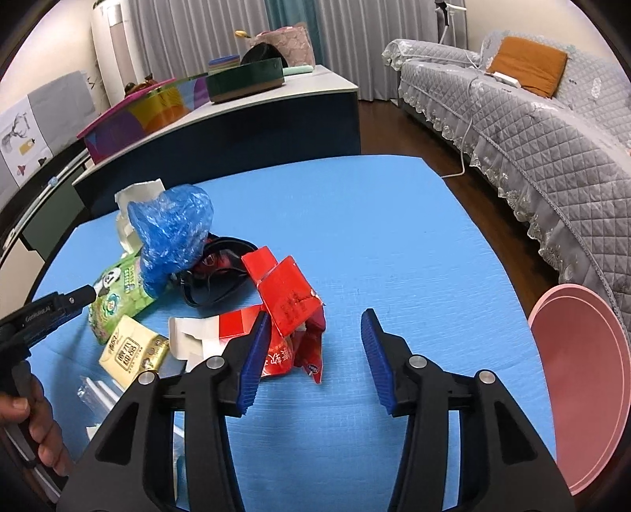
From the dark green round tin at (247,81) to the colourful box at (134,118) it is 204 mm.
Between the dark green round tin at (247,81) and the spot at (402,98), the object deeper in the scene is the spot at (402,98).
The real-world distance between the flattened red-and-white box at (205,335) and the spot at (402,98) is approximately 1710 mm.
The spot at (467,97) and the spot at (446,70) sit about 265 mm from each other.
